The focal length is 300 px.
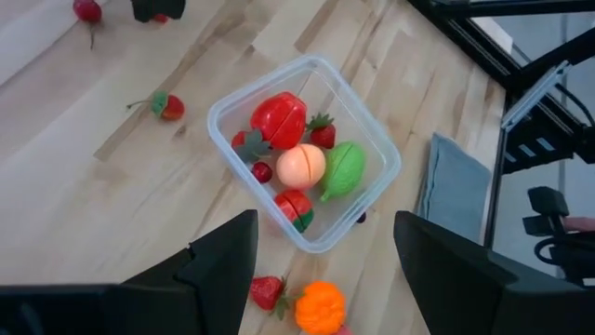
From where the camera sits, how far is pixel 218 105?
0.268 meters

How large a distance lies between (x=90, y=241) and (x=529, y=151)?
857 millimetres

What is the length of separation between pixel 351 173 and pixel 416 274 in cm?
25.5

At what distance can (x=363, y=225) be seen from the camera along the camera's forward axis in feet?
1.248

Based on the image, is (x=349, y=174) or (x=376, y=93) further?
(x=376, y=93)

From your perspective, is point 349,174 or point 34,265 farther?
point 349,174

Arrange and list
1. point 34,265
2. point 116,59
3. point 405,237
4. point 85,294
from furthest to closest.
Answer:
point 116,59 > point 34,265 > point 405,237 > point 85,294

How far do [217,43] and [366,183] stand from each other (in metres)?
0.260

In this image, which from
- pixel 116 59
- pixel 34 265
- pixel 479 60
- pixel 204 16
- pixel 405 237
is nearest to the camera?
pixel 405 237

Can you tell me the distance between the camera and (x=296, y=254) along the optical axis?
1.088 ft

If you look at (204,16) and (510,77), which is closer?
(204,16)

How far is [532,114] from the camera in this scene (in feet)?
2.082

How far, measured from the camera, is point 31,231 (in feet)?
0.795

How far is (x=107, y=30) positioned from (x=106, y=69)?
48mm

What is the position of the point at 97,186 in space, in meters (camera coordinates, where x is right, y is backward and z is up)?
(-0.184, -0.271, -0.015)

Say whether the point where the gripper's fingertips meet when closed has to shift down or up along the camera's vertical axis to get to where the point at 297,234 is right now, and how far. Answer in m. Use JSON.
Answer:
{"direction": "down", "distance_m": 0.038}

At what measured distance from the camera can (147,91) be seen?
315 millimetres

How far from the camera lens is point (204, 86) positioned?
0.344m

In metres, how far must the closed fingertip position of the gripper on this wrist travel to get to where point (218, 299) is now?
0.051

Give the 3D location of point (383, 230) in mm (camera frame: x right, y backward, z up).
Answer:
(108, -391, -78)

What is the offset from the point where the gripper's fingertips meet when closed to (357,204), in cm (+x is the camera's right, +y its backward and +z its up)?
(4.9, -20.1, -1.6)

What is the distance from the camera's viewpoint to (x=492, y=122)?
0.570 m

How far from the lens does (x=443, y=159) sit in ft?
1.508

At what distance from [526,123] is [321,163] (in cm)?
59.0

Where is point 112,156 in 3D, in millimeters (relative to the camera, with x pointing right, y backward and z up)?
(-177, -283, 13)

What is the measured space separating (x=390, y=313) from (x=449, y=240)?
0.326 meters

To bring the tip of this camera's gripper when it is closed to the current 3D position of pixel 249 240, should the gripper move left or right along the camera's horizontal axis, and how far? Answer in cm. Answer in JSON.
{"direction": "left", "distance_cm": 2.5}
